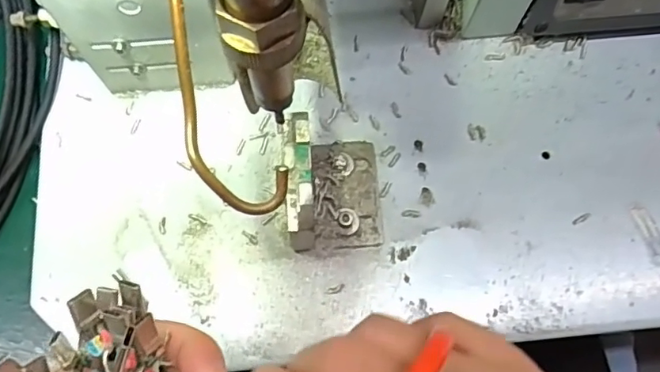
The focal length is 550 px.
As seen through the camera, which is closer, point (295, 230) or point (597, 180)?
point (295, 230)

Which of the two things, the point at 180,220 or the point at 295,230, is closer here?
the point at 295,230

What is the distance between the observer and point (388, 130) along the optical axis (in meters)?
0.265

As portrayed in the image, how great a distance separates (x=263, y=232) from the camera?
0.247 m

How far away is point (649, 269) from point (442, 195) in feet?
0.315

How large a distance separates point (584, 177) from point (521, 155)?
30 millimetres

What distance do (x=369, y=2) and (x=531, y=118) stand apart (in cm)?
10.2

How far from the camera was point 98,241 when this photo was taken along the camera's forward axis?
0.244 metres

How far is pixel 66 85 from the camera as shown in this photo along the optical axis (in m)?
0.267

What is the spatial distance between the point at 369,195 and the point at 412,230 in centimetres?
2.6

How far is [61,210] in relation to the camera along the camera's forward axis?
0.815ft

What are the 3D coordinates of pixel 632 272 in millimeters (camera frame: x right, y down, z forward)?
(135, 39, 243)

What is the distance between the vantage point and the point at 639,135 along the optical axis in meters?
0.265

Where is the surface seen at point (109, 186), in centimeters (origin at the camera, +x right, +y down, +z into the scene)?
(-10.2, 0.0, 25.4)

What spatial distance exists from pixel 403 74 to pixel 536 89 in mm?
67

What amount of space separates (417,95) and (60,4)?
0.160 metres

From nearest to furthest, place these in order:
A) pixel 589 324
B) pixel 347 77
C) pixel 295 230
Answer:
pixel 295 230, pixel 589 324, pixel 347 77

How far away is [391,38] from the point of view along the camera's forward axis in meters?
0.281

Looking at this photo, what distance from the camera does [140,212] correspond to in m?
0.250

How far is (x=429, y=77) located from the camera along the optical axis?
274mm

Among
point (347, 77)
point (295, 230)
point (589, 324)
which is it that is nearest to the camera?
point (295, 230)

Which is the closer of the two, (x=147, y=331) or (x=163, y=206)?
(x=147, y=331)

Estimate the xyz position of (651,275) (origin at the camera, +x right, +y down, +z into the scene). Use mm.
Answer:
(142, 39, 242)
